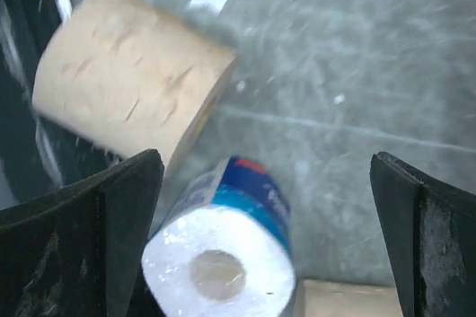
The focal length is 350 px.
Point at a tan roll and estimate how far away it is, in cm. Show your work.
Location: (127, 78)
Opposite edges: (94, 142), (166, 13)
Apparent span = sqrt((166 - 94)**2 + (142 - 13)**2) = 148 px
Actual span ~ 10.9 cm
Depth = focal length * actual span / apparent span = 350 * 10.9 / 148 = 25.8 cm
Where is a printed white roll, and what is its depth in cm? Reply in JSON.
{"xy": [220, 274], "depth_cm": 25.6}
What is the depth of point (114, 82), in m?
0.235
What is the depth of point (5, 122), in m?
0.340
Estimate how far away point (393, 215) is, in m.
0.125
